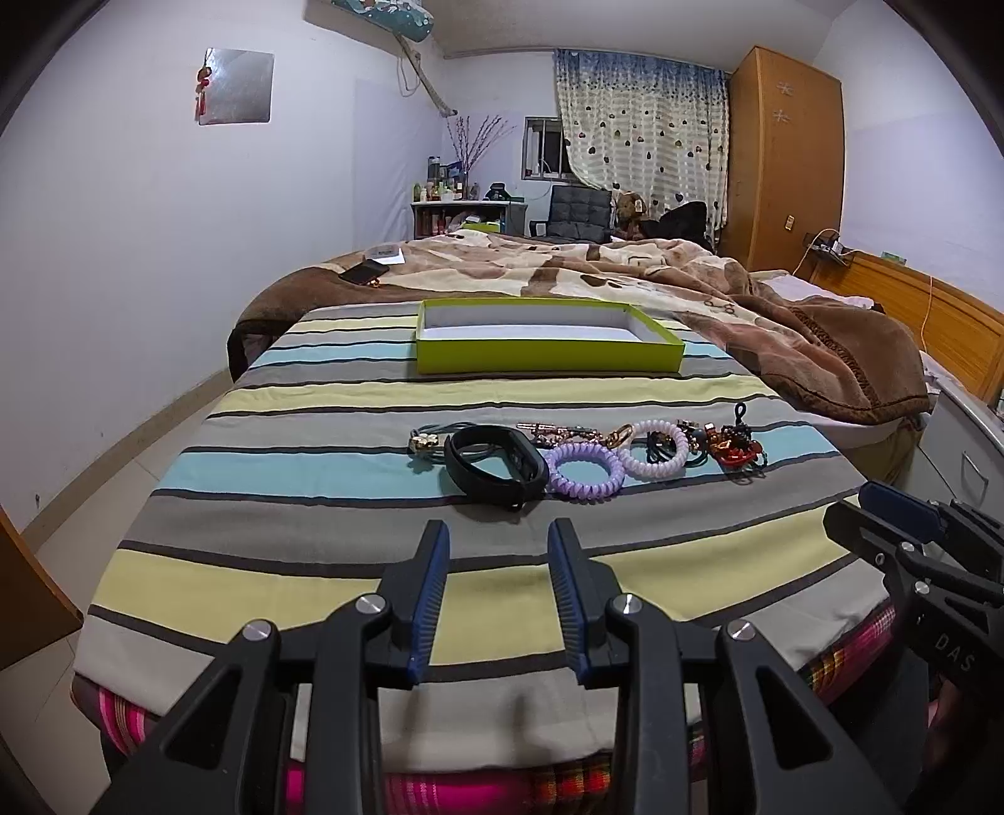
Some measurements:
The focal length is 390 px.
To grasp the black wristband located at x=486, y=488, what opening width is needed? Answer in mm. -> 60 mm
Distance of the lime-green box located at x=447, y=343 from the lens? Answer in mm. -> 338 mm
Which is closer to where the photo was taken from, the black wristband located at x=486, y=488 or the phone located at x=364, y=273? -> the black wristband
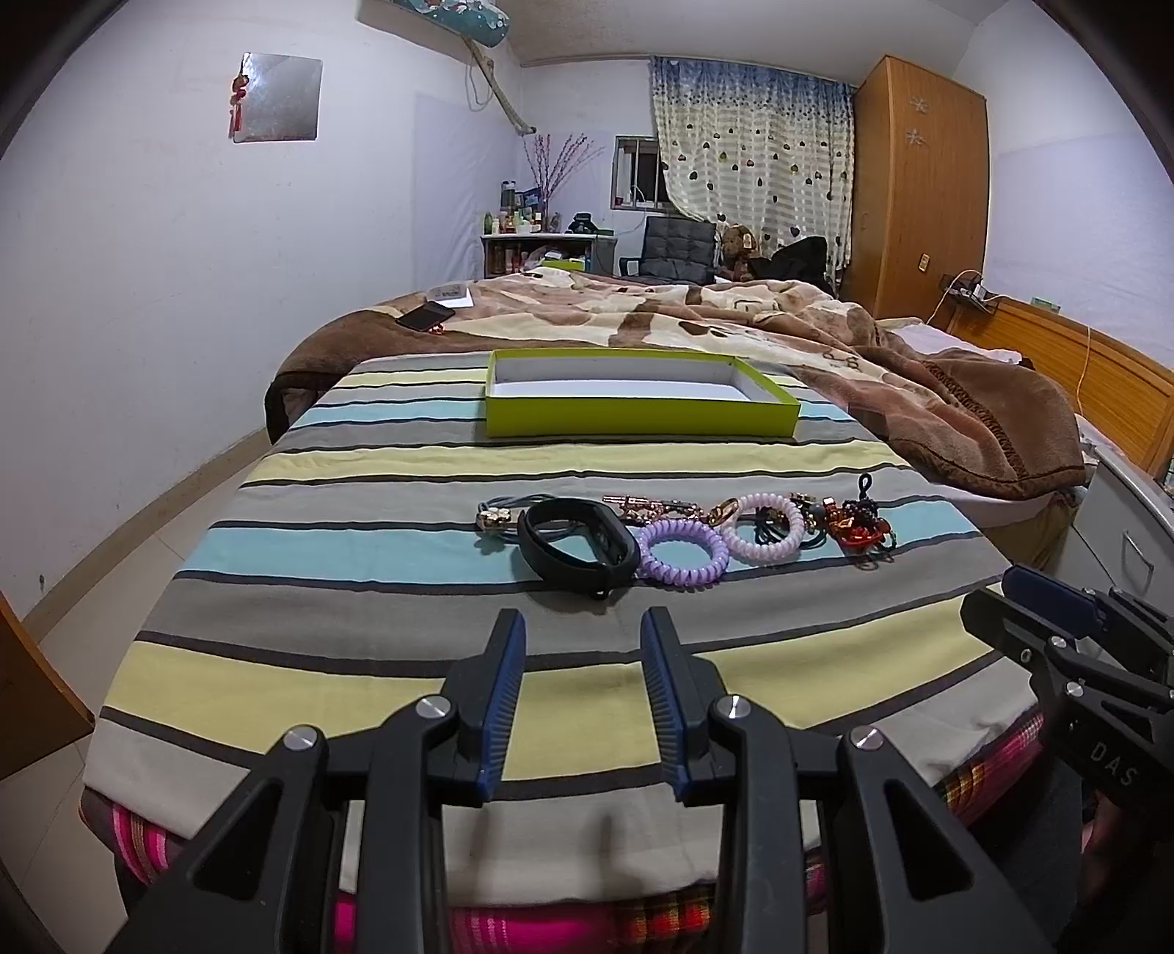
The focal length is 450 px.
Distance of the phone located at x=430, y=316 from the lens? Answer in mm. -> 948 mm
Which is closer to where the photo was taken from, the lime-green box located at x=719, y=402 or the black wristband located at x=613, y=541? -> the black wristband
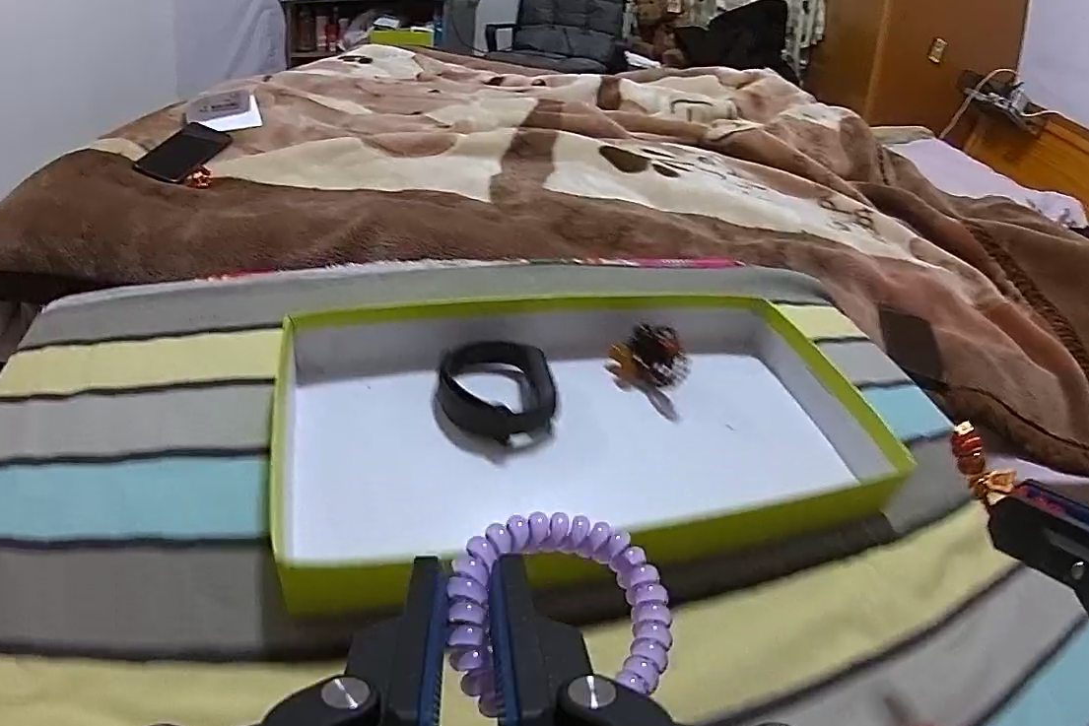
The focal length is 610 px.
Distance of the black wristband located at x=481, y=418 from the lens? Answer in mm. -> 266 mm
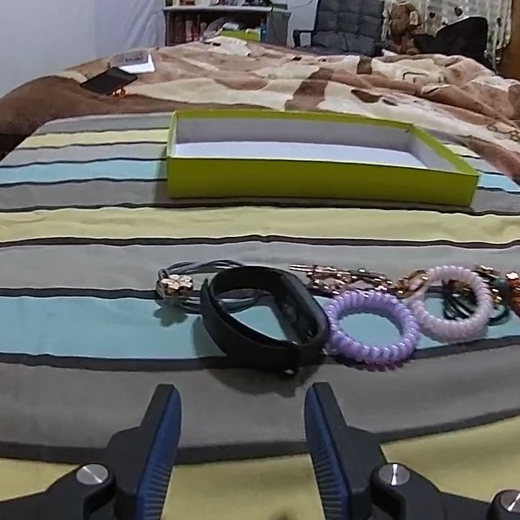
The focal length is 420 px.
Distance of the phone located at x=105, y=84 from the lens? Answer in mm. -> 862 mm
